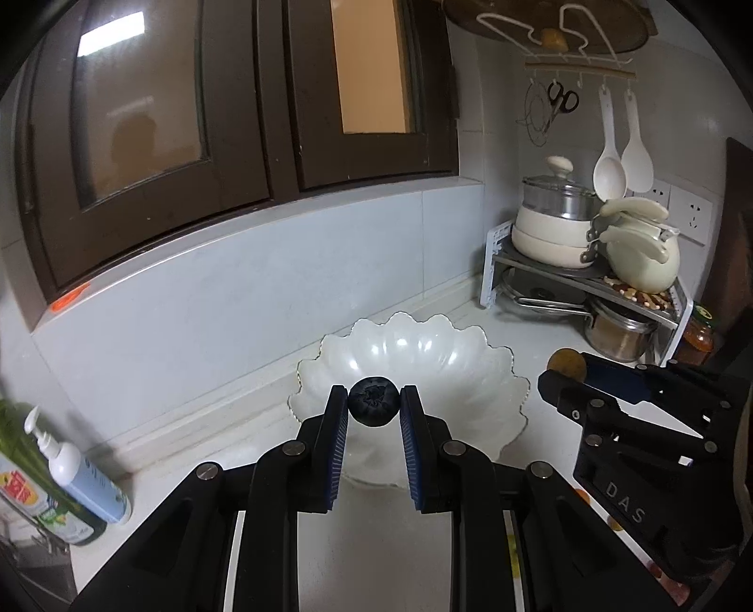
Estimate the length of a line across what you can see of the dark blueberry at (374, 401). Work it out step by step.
Real size ≈ 2.2 cm
Opposite edges: (374, 376), (374, 427)
Apparent size = 427 − 376 = 51 px
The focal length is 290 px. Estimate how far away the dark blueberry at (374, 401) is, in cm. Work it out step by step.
Depth = focal length × real size / apparent size = 290 × 2.2 / 51 = 12.5 cm
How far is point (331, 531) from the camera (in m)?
0.240
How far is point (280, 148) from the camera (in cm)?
32.9
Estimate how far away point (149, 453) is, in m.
0.286
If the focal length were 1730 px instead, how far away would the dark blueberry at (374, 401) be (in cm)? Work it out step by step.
Depth = focal length × real size / apparent size = 1730 × 2.2 / 51 = 74.6 cm
